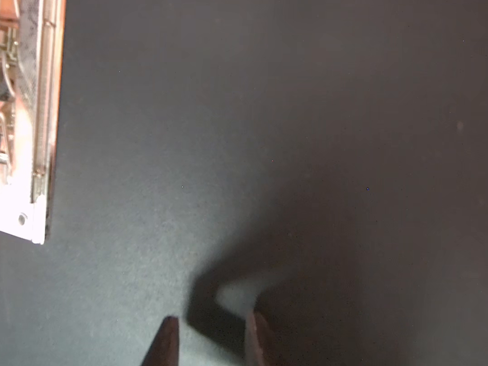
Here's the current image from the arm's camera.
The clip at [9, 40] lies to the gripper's left.
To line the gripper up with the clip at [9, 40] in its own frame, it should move 6.9 cm to the left and 7.4 cm up.
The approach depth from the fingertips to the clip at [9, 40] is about 5.2 cm.
